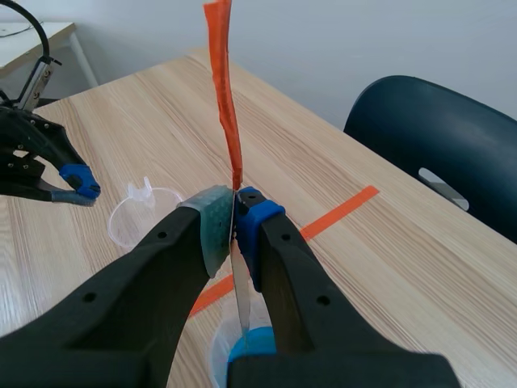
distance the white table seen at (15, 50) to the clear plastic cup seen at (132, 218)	1002 mm
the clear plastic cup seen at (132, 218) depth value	413 mm
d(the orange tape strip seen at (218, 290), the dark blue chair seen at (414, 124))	430 mm
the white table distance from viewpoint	1011 mm
